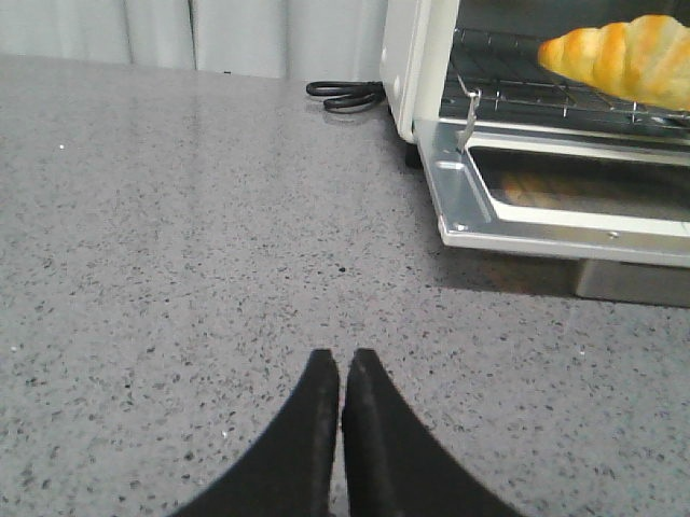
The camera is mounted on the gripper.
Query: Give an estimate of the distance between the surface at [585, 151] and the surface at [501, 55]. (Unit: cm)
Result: 22.8 cm.
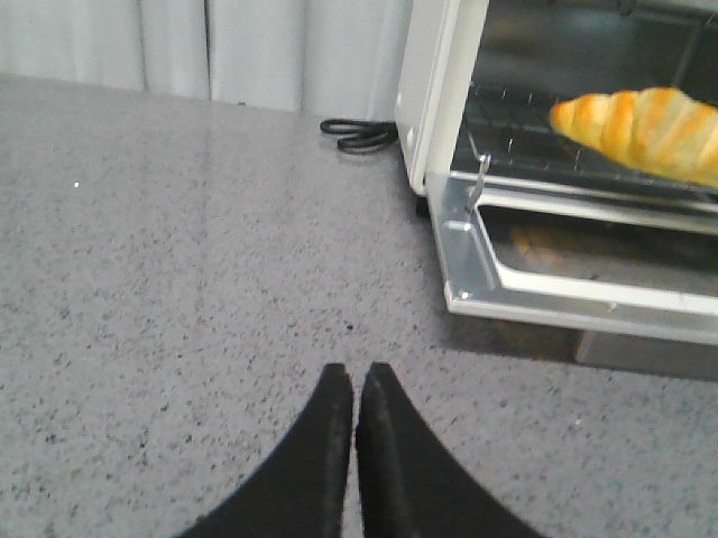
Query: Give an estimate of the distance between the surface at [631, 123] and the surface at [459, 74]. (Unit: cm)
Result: 11.7 cm.
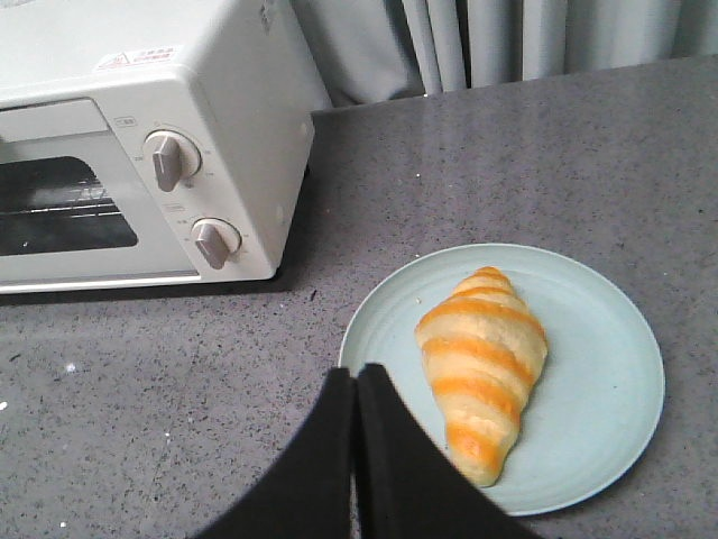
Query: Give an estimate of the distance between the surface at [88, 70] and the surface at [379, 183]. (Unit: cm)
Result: 27.8 cm.
